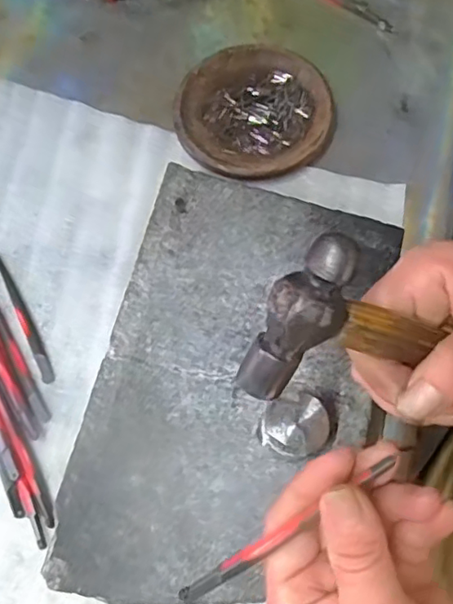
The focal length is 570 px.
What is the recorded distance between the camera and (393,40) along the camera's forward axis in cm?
46.9

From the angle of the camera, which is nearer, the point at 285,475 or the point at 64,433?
the point at 285,475

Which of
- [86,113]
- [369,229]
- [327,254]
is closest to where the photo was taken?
[327,254]

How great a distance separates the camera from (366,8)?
18.80 inches

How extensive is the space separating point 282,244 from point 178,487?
0.15 m

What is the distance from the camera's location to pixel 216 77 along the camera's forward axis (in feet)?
1.49

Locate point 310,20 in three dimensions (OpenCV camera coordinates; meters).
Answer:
(0.071, -0.226, 0.483)

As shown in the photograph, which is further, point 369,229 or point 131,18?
point 131,18

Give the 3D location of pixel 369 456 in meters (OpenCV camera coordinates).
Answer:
(0.057, 0.061, 0.214)

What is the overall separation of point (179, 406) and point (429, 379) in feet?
0.48

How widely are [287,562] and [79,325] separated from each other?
230mm

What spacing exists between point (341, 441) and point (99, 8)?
0.41m

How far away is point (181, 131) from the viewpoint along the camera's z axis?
16.83 inches

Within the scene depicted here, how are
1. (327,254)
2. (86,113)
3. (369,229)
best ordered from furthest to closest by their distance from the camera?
(86,113) > (369,229) > (327,254)

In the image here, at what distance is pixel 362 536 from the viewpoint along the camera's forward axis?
0.652 ft

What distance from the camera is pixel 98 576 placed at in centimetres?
27.7

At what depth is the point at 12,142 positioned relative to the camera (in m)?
0.45

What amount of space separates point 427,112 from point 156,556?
375 millimetres

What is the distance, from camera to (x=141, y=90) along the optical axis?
1.525 ft

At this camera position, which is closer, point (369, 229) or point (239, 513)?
point (239, 513)

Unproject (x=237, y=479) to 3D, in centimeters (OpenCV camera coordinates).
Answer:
(0.7, 9.5, 29.2)

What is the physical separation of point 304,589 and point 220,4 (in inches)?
17.80

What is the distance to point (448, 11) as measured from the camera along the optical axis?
47.6cm
